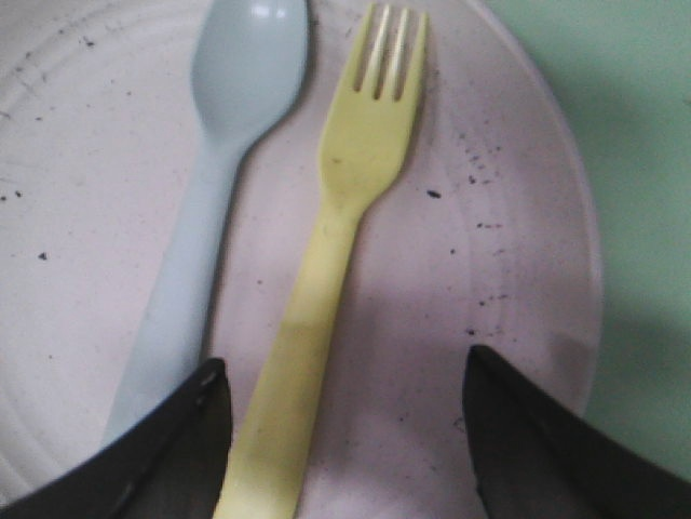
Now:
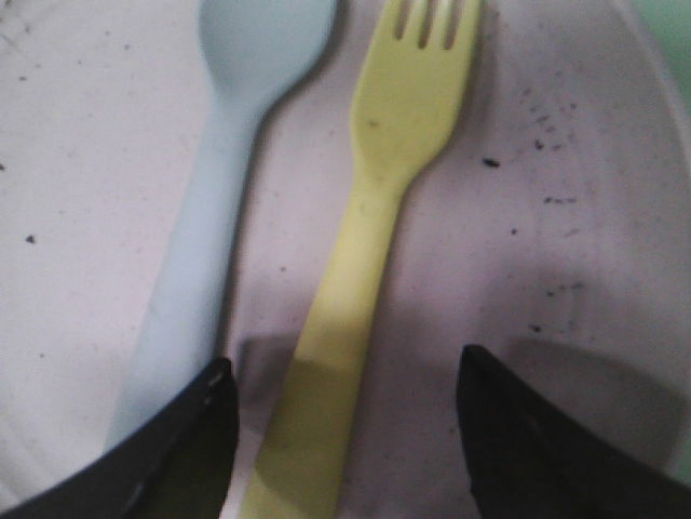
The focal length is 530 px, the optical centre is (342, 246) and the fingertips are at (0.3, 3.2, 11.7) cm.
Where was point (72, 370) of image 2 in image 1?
[78, 369]
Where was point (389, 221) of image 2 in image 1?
[348, 241]
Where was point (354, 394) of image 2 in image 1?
[318, 388]
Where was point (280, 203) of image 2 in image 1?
[257, 226]
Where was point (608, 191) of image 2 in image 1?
[526, 219]
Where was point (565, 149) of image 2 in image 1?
[492, 184]
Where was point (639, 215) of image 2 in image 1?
[549, 239]
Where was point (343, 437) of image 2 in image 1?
[310, 424]
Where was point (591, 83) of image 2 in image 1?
[511, 131]
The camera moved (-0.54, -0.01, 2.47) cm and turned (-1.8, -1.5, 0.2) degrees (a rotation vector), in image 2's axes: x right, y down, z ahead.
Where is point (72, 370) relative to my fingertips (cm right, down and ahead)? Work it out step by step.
In image 1: (78, 369)
Lens distortion: small
Without the rotation = (78, 369) rotated by (1.8, 1.5, -0.2) degrees = (97, 351)
Disparity in x = 97 - 72 = 25 px
Pixels from centre = 97 - 342 = -245 px
Depth = (focal length * move right - pixels from centre * move ahead) / disparity = (530 * (-0.54) - (-245) * 2.47) / 25 = (-286.2 - (-605.15)) / 25 = 318.95 / 25 = 12.8 cm
Right of the camera ~ -6.4 cm
Down from the camera ~ 2.9 cm
Offset = (right, down, depth) - fingertips = (-6.4, 2.9, 12.8) - (0.3, 3.2, 11.7) = (-6.7, -0.3, 1.1) cm
If I closed now, would that point be between the fingertips? no
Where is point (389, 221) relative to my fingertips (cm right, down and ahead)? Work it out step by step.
In image 1: (348, 241)
Lens distortion: small
Without the rotation = (348, 241) rotated by (1.8, 1.5, -0.2) degrees = (362, 224)
Disparity in x = 362 - 389 = -27 px
Pixels from centre = 362 - 342 = 20 px
Depth = (focal length * move right - pixels from centre * move ahead) / disparity = (530 * (-0.54) - 20 * 2.47) / (-27) = (-286.2 - 49.4) / (-27) = -335.6 / (-27) = 12.4 cm
Right of the camera = (x - centre x) * depth / focal length = (389 - 342) * 12.4 / 530 = 1.1 cm
Down from the camera = (y - centre y) * depth / focal length = (221 - 246) * 12.4 / 530 = -0.6 cm
Offset = (right, down, depth) - fingertips = (1.1, -0.6, 12.4) - (0.3, 3.2, 11.7) = (0.8, -3.8, 0.7) cm
If I closed now, would that point be between the fingertips? no
